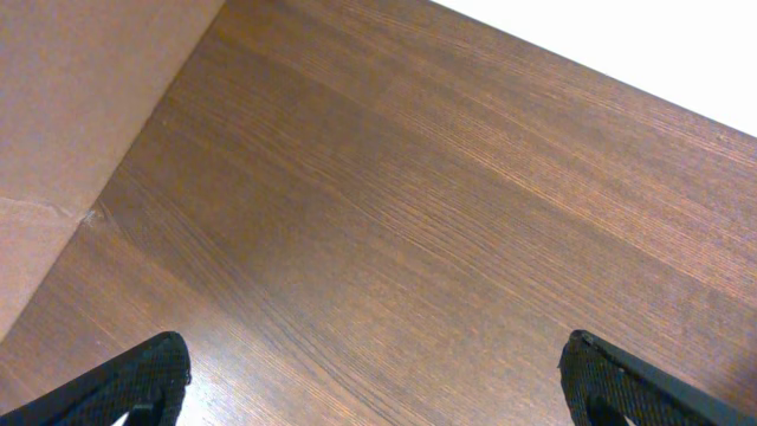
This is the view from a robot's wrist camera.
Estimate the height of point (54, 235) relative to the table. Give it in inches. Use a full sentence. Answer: Relative to the table, the height of point (54, 235) is 0.8 in.
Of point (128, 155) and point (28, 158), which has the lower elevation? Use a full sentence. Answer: Of point (128, 155) and point (28, 158), point (128, 155) is lower.
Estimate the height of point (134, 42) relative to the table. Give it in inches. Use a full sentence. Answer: Relative to the table, the height of point (134, 42) is 2.6 in.
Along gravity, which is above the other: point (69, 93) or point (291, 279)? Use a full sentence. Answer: Of point (69, 93) and point (291, 279), point (69, 93) is higher.
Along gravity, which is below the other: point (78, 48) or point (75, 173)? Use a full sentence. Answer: Of point (78, 48) and point (75, 173), point (75, 173) is lower.
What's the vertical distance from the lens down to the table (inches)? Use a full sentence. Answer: The camera is 15.8 in above the table.
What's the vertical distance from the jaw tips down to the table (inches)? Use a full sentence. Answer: The fingertips are 11.9 in off the table.
